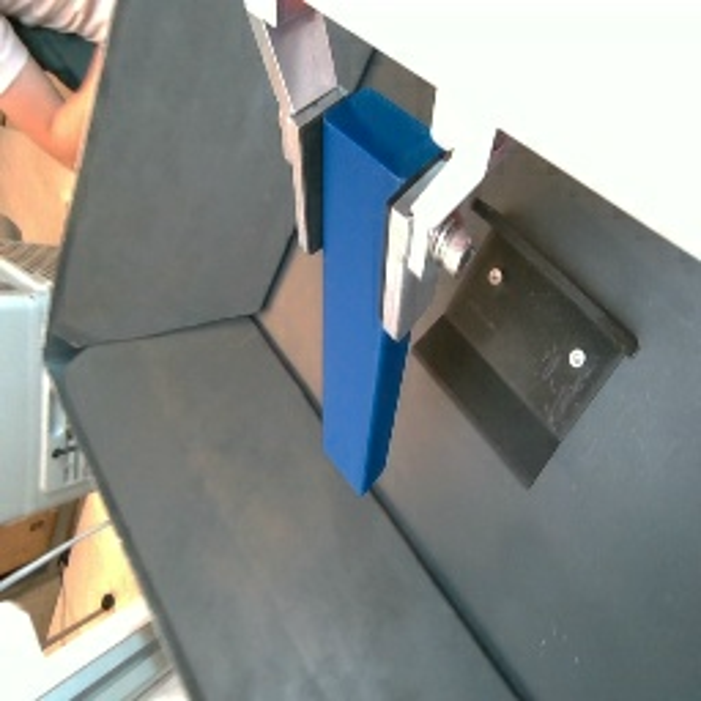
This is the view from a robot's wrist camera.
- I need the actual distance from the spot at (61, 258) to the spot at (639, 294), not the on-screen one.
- approximately 21.1 inches
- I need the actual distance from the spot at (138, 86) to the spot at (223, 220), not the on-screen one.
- approximately 4.6 inches
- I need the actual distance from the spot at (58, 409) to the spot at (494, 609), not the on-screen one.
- approximately 30.9 inches
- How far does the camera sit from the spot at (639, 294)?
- approximately 11.7 inches
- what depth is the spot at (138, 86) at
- approximately 15.6 inches
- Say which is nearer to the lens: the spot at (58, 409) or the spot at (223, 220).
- the spot at (223, 220)
